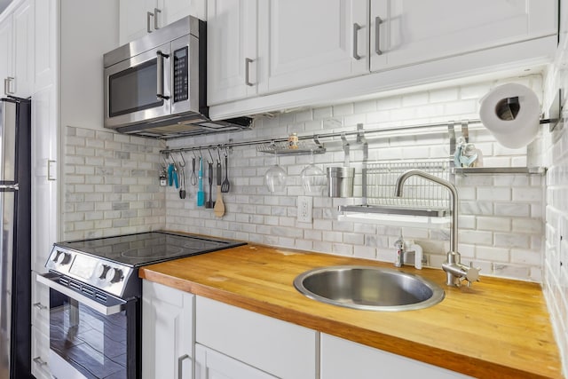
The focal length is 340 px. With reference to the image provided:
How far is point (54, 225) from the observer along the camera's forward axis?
6.45 feet

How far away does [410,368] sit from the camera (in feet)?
2.62

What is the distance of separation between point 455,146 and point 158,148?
1.96 metres

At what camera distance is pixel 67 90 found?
1980 millimetres

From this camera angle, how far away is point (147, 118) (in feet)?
6.23

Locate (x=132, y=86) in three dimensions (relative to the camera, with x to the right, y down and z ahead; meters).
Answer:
(-0.89, -0.61, 2.00)

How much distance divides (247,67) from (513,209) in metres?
1.21

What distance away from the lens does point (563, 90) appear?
0.78m

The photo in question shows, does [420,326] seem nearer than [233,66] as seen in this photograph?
Yes

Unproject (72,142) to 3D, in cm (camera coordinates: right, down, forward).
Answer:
(-125, -28, 200)

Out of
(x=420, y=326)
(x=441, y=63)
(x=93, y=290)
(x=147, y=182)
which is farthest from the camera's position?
(x=147, y=182)

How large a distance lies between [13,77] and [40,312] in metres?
1.64

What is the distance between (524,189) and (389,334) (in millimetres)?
820

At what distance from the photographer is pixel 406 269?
141cm

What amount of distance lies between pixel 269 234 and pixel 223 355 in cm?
84

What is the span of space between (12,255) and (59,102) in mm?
984

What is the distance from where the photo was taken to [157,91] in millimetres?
1794

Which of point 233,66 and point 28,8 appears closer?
point 233,66

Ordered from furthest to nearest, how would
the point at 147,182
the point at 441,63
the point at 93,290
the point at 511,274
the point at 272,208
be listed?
the point at 147,182 > the point at 272,208 > the point at 93,290 > the point at 511,274 > the point at 441,63

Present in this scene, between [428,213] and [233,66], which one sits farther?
[233,66]

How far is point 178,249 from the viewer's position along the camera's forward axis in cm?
181

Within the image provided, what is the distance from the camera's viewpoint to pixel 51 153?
198 centimetres

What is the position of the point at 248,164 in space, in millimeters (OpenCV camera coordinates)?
(-211, -149, 2039)
